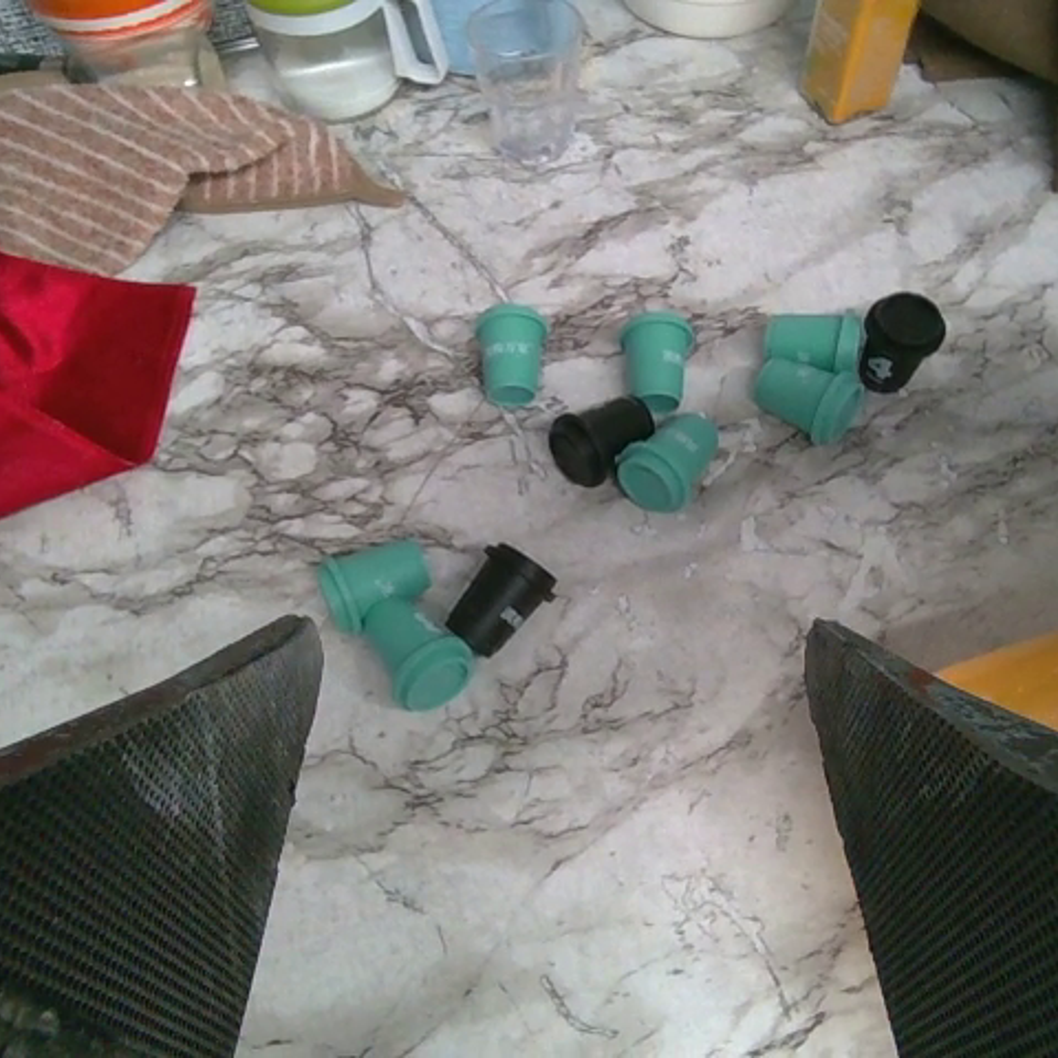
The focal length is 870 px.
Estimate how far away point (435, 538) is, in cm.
39.6
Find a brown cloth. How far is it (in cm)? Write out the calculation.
Location: (71, 170)
Endpoints: (149, 243), (157, 89)
Span in pixels = √((157 − 149)² + (243 − 89)²) = 154 px
Actual span ≈ 8.5 cm
Depth = focal length × actual span ÷ span in pixels = 870 × 8.5 ÷ 154 = 48.0 cm
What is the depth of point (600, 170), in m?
0.509
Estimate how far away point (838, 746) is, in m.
0.131
